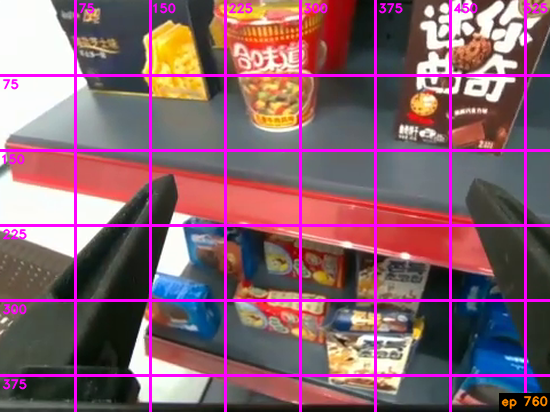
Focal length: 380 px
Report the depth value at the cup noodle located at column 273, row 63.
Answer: 11.9 inches.
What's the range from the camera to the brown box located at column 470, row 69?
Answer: 10.5 inches.
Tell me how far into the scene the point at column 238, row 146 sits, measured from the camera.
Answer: 13.6 inches.
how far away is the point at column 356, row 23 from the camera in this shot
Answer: 18.5 inches.
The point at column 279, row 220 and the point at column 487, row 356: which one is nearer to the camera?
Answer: The point at column 279, row 220.
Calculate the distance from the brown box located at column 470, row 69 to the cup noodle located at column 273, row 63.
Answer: 5.8 inches.
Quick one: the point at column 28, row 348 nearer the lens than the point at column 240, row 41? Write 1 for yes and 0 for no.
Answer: 1
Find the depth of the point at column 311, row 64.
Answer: 12.4 inches.
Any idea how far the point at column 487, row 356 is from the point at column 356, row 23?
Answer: 17.4 inches.
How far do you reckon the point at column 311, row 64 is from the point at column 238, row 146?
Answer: 3.7 inches.
